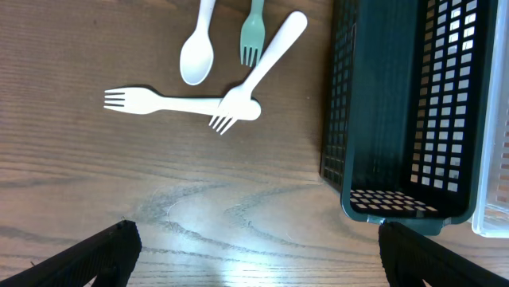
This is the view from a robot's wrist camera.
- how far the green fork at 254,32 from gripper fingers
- About 234 millimeters.
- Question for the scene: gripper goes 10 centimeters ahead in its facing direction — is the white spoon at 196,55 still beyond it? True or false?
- True.
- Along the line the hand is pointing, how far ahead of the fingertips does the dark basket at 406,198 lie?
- About 145 millimeters.
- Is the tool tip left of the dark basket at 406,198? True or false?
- True.
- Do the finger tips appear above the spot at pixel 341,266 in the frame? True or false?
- True.
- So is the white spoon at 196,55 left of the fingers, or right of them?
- Left.
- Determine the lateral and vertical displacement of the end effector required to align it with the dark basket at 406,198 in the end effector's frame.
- 157 millimeters to the right, 97 millimeters down.
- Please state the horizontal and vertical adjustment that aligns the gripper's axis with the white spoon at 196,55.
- 61 millimeters to the left, 37 millimeters up.
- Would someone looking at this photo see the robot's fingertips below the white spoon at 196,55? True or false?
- True.
